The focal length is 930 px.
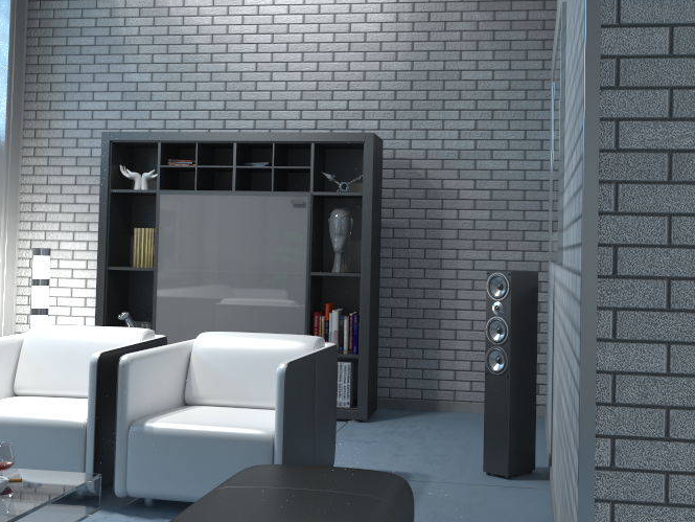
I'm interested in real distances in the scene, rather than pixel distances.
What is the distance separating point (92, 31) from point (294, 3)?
1.61m

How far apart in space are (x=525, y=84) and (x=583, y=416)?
15.7 ft

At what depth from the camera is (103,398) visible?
164 inches

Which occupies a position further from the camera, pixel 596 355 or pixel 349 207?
pixel 349 207

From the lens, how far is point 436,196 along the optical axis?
21.9 feet

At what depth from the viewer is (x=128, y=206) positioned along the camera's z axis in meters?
6.82

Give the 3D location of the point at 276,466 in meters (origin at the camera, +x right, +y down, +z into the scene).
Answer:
(-0.26, 0.75, 3.44)

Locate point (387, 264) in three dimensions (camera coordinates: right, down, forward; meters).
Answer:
(0.29, 0.02, 6.74)

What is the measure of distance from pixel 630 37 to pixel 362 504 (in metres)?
1.64

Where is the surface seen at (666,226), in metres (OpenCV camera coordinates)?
(0.72, -0.08, 2.06)

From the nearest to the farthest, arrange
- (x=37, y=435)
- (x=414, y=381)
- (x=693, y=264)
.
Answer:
(x=693, y=264) < (x=37, y=435) < (x=414, y=381)

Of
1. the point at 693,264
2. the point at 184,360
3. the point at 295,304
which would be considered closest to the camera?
the point at 693,264

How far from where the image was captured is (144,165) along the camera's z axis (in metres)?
6.86

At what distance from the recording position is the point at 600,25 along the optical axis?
2.08 meters

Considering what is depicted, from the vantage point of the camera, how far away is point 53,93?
7.24 m

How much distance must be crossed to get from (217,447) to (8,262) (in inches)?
154

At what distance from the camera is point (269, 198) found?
6.30 meters

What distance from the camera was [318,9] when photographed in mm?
6824

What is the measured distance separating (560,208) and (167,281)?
3.58 m

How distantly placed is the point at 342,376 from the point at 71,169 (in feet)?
8.97

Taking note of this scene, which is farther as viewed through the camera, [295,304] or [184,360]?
[295,304]

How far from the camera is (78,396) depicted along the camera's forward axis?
473 centimetres

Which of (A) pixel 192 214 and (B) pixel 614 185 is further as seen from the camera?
(A) pixel 192 214
